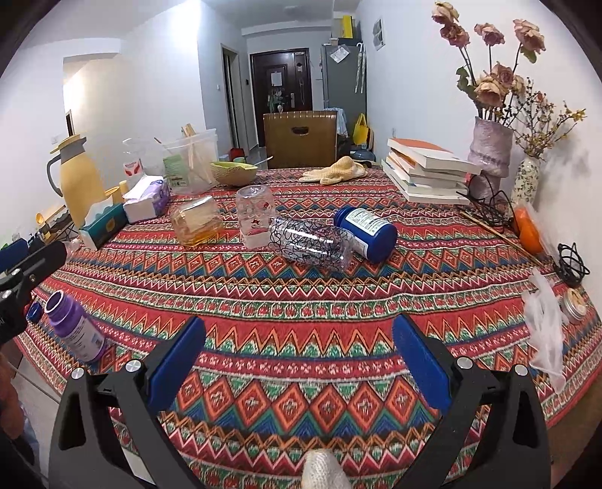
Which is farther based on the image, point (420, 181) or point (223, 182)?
point (223, 182)

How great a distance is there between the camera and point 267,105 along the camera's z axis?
4065 millimetres

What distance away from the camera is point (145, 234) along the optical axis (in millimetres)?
465

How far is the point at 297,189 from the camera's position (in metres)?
0.586

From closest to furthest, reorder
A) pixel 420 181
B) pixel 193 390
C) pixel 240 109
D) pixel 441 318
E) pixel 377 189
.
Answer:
pixel 193 390 → pixel 441 318 → pixel 420 181 → pixel 377 189 → pixel 240 109

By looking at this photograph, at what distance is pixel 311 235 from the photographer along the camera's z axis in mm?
304

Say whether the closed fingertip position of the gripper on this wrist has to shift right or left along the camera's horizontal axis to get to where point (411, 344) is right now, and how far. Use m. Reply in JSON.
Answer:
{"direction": "right", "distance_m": 0.050}

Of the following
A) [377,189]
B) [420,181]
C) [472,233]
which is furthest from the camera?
[377,189]

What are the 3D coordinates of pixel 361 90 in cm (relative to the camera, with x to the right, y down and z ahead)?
(80.0, -204.7, 240.3)

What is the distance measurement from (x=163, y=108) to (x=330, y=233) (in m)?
3.102

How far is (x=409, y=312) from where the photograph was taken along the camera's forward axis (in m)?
0.253

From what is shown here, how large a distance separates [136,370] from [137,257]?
0.426 m

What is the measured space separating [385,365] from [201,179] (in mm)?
650

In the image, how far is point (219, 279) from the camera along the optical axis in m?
0.332

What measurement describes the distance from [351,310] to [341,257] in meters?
0.072

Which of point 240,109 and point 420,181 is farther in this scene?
point 240,109

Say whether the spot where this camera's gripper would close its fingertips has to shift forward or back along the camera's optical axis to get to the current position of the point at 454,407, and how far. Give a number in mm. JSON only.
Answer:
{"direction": "back", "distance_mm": 84}

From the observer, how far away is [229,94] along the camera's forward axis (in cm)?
297.2

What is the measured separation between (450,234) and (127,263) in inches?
25.50

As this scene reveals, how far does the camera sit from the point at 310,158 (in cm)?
115.5

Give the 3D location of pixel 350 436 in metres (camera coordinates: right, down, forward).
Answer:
(0.045, 0.165, 0.151)

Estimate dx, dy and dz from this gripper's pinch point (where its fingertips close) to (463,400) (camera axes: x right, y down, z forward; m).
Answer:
(0.050, 0.010, -0.083)

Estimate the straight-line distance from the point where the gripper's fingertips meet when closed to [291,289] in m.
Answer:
0.180

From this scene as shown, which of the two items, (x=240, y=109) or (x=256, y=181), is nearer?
(x=256, y=181)

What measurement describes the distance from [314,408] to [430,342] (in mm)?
152

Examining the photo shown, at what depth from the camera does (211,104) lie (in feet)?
7.985

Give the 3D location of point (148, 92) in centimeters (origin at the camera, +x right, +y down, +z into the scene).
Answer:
(-194.0, -201.1, 198.5)
